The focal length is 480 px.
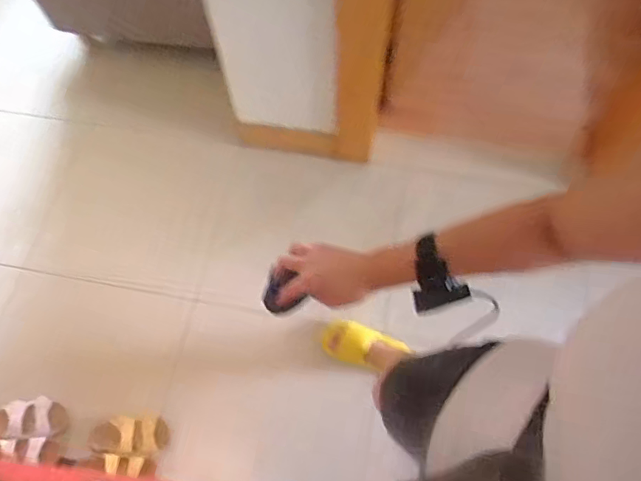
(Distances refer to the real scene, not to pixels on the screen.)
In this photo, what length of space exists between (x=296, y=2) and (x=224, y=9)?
209mm

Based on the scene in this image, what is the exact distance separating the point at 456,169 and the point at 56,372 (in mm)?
1384

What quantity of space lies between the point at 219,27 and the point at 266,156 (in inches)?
18.43

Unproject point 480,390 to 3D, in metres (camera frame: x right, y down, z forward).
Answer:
(0.161, 0.151, 0.495)

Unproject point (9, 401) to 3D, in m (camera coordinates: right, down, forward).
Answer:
(-0.890, 0.463, 1.364)

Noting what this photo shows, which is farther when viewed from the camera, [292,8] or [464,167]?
[464,167]

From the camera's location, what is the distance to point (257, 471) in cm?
120.6

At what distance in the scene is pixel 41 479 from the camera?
1.190 feet

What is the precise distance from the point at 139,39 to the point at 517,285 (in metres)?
1.566

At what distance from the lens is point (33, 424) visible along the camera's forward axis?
131.9 cm

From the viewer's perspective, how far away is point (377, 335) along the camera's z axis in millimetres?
1431

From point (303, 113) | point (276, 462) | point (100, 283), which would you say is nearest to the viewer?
point (276, 462)

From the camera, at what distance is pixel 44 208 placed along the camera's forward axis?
1690 millimetres

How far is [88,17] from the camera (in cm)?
165.5

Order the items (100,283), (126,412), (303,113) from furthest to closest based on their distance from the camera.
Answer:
(303,113)
(100,283)
(126,412)

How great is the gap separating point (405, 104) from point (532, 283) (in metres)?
1.299

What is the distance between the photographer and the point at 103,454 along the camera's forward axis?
1293 millimetres

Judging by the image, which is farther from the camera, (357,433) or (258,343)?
(258,343)

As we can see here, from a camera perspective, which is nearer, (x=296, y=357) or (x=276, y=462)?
(x=276, y=462)

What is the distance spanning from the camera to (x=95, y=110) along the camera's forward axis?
5.598 feet

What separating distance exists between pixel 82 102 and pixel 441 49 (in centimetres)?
131.7

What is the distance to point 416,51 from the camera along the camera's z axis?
5.621 feet

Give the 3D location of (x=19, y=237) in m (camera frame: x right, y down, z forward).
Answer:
(-1.048, -0.009, 1.653)
